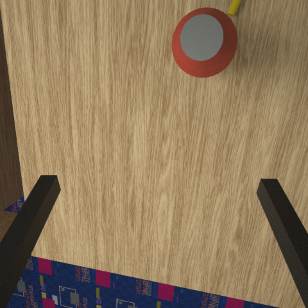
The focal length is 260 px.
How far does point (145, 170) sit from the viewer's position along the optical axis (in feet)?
1.426

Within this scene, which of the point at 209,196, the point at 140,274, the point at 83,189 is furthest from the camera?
the point at 140,274

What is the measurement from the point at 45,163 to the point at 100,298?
1.493 m

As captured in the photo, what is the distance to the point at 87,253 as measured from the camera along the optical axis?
0.520 meters

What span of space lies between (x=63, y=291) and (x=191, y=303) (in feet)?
2.716

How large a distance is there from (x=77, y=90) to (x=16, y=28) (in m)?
0.129

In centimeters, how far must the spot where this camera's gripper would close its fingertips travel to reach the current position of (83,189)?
35.9

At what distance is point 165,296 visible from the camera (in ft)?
5.028

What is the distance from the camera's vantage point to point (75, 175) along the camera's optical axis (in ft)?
1.530

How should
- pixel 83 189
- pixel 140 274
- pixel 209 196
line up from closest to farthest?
1. pixel 209 196
2. pixel 83 189
3. pixel 140 274

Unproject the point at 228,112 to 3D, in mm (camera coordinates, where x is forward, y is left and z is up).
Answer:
(376, -108, 61)

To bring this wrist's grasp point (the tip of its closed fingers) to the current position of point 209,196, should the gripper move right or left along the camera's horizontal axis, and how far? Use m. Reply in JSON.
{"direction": "right", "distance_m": 0.090}

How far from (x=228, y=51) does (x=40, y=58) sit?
313 mm

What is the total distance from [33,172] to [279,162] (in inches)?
16.65

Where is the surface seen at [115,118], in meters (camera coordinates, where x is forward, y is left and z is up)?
(0.416, 0.062, 0.057)

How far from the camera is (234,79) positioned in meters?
0.360

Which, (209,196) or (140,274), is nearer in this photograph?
(209,196)

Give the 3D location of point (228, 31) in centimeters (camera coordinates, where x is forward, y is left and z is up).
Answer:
(21.1, -6.1, 10.0)

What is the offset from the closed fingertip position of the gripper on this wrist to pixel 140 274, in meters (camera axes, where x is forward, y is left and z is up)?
(0.368, 0.028, -0.222)

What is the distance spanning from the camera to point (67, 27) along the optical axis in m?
0.385

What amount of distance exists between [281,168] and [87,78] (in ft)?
1.070

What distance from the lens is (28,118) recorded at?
17.68 inches

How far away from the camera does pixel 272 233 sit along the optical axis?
423 mm

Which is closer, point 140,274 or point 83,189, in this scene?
point 83,189

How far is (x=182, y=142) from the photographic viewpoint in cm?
40.5
